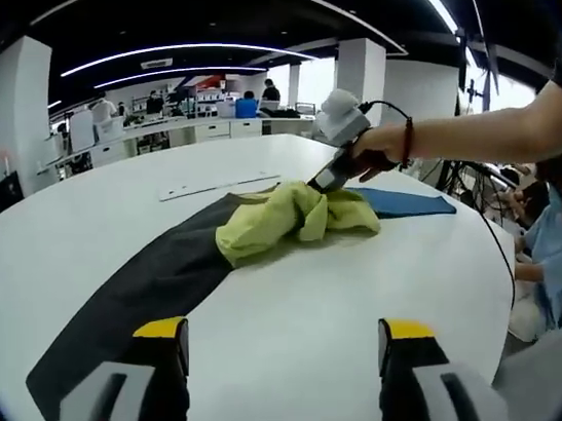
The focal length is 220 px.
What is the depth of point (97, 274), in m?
0.223
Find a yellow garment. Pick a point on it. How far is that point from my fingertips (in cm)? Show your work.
Where the fingertips would meet: at (276, 315), depth ≈ 12.4 cm
Yellow garment: at (267, 215), depth ≈ 27.2 cm
Ahead = object depth − fingertip depth = 27.2 − 12.4 = 14.8 cm
Right of the fingertips ≈ -1.4 cm
Down from the fingertips ≈ -7.2 cm
Distance = √(ahead² + right² + down²) = √(14.8² + (-1.4)² + (-7.2)²) = 16.5 cm
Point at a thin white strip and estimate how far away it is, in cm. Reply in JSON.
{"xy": [211, 68], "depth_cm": 472.9}
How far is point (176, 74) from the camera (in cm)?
438.7
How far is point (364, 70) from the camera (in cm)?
302.5
